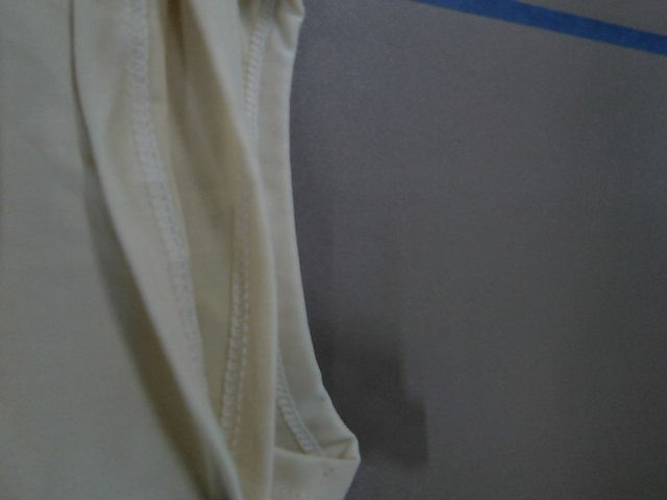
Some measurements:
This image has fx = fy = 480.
Of the spot at [255, 184] and the spot at [519, 471], which one is farther from the camera? The spot at [519, 471].
Estimate the distance from the camera to the spot at [98, 80]. 14.4 cm.
Check whether the distance from the camera to the spot at [439, 135] is below 9 cm. Nope.
How far into the scene is the spot at [142, 226], counting from the camera? 14.5 cm.
